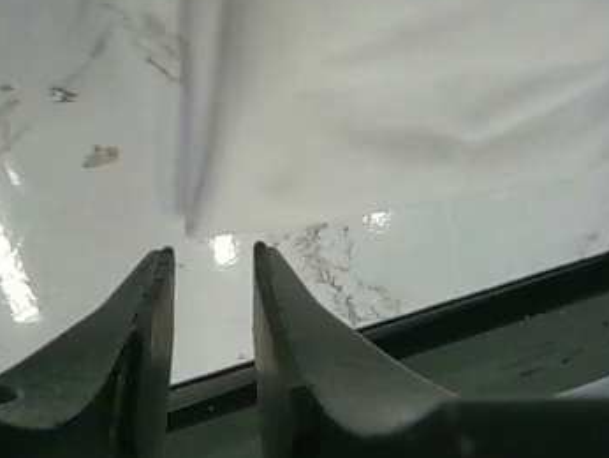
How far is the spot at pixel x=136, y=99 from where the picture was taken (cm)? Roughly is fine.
About 18 cm
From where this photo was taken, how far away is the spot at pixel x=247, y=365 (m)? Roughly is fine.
About 0.31 m
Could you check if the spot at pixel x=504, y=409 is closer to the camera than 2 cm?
No
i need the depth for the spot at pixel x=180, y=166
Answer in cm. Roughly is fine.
About 21 cm
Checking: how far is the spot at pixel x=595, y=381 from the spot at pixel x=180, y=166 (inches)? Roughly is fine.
About 15 in
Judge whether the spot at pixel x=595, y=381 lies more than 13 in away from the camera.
Yes
